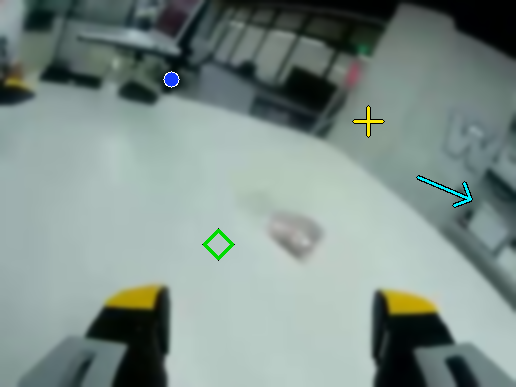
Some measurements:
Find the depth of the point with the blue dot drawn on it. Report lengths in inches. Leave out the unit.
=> 27.3
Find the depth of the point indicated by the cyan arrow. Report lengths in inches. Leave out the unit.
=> 70.5
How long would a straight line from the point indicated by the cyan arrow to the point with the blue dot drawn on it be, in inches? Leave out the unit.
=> 105.2
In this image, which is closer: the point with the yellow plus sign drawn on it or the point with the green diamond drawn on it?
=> point with the green diamond drawn on it
